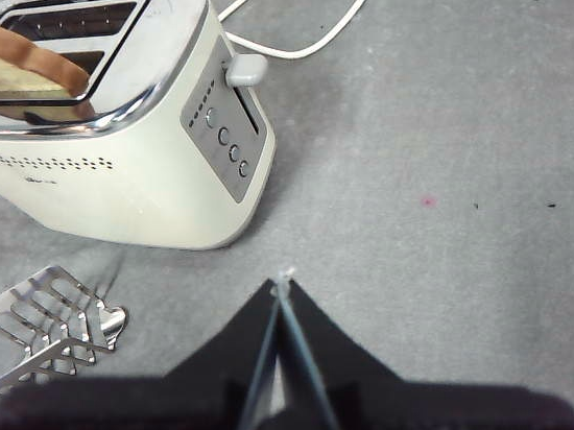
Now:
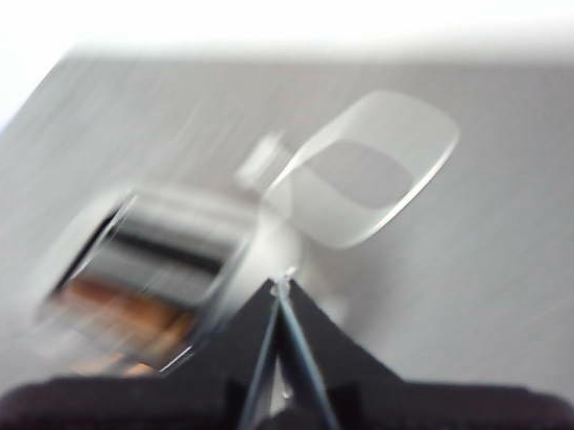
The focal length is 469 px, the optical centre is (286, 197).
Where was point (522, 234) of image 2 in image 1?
[461, 25]
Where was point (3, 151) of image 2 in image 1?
out of view
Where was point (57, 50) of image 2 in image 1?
out of view
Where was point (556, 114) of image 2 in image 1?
out of view
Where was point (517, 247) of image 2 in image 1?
[457, 37]
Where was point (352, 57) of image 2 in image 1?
out of view
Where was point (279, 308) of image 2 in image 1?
on the gripper
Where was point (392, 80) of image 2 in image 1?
out of view
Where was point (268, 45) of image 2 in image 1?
out of view
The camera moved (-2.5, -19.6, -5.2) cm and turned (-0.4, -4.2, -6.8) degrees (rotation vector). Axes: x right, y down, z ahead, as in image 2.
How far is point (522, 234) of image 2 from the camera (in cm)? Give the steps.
In image 1: (461, 25)
Lens distortion: small
With the camera's turn undone = (461, 25) rotated by (0.4, 4.2, 6.8) degrees = (522, 40)
Disparity in y = 40 - 234 = -194 px
Pixels from centre = 40 - 197 = -157 px
Depth = (focal length * move down - pixels from centre * move ahead) / disparity = (469 * (-19.6) - (-157) * (-5.2)) / (-194) = (-9192.4 - 816.4) / (-194) = -10008.8 / (-194) = 51.6 cm
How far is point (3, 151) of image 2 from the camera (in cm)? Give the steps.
In image 1: out of view, so can't triangulate
Depth by eye: about 89.1 cm
